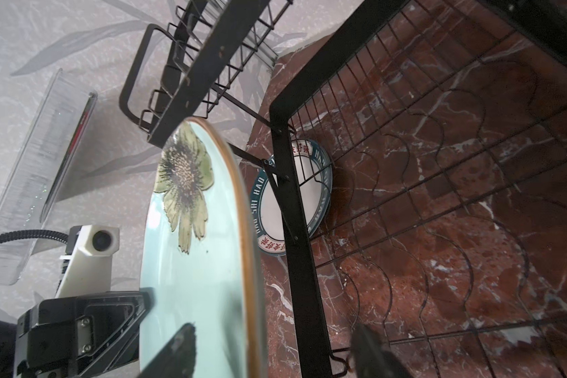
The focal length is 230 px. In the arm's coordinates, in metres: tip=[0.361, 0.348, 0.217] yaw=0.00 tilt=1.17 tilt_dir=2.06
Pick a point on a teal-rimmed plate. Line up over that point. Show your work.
Teal-rimmed plate: at (314, 194)
Where the gripper would land: (436, 333)
Gap right in the picture ≈ -0.112 m
Gap up in the picture ≈ 0.180 m
Picture right, in the arm's axes = (cos(yaw), sin(yaw)) = (cos(0.00), sin(0.00)) = (1.000, 0.000)
Picture up, in the arm's axes = (-sin(yaw), cos(yaw)) = (0.000, 1.000)
Move = gap right × picture right + gap up × picture up = -0.112 × (1.000, 0.000) + 0.180 × (0.000, 1.000) = (-0.112, 0.180) m
New position = tip + move = (0.361, 0.348) + (-0.112, 0.180) = (0.249, 0.528) m
Length of the move = √((-0.112)² + 0.180²) = 0.212 m
Lined up before moving (within 0.02 m)? 0.212 ≥ 0.02, so no
